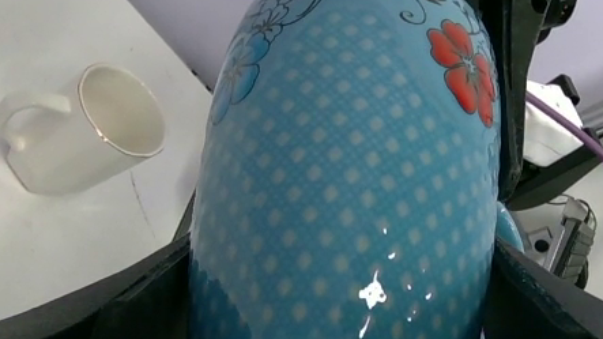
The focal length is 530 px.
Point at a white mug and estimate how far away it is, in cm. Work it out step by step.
Pixel: (87, 134)
Edges: (7, 156), (157, 102)
Span in the image = sqrt((157 - 7)**2 + (156 - 102)**2) = 159 px
Actual span ~ 12.6 cm
Depth = focal length * actual span / span in the image = 530 * 12.6 / 159 = 42.0 cm
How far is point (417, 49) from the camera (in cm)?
11.9
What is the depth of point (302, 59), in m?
0.12
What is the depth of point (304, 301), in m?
0.09
